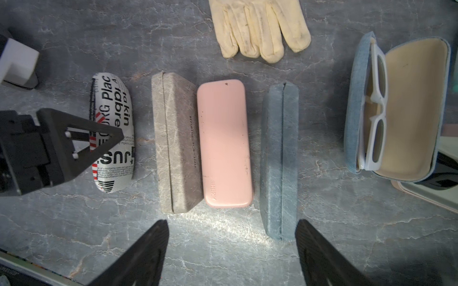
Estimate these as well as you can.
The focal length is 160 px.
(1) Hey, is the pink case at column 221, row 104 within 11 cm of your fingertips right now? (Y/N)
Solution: N
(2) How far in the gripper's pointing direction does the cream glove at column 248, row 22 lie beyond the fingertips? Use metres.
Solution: 0.230 m
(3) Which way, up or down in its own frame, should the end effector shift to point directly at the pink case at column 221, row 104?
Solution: up
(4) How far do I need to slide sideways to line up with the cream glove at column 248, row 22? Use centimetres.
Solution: 2.7 cm to the right
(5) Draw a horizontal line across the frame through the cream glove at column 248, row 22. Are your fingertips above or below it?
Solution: below
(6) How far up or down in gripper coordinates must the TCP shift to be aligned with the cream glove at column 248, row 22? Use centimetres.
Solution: 12.7 cm up
